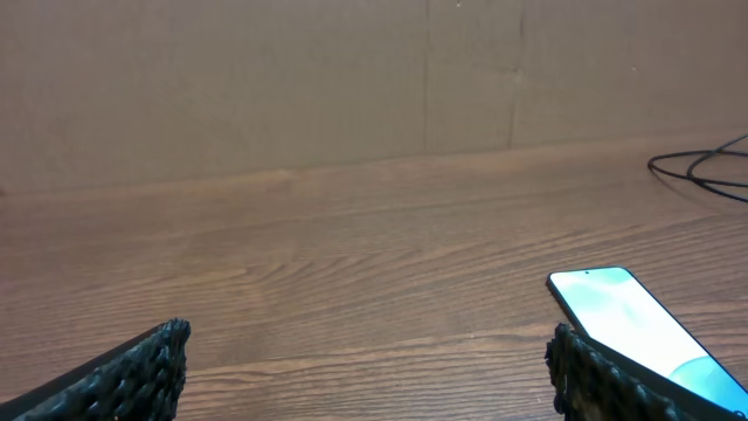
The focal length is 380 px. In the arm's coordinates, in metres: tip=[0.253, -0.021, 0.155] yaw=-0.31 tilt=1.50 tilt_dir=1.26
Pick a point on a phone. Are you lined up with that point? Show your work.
Phone: at (614, 310)
Spot straight below the gripper: below the picture
Offset right in the picture ≈ 0.190 m
Offset up in the picture ≈ 0.160 m
Picture right, in the arm's axes = (cos(yaw), sin(yaw)) = (cos(-0.31), sin(-0.31)) = (0.952, -0.305)
Picture up, in the arm's axes = (-sin(yaw), cos(yaw)) = (0.305, 0.952)
Move = offset right · picture right + offset up · picture up = 0.190 · (0.952, -0.305) + 0.160 · (0.305, 0.952) = (0.230, 0.094) m
New position = tip + move = (0.253, -0.021) + (0.230, 0.094) = (0.483, 0.073) m
Distance to move = √(0.230² + 0.094²) = 0.248 m
Lined up (within 0.02 m)? 0.248 ≥ 0.02, so no
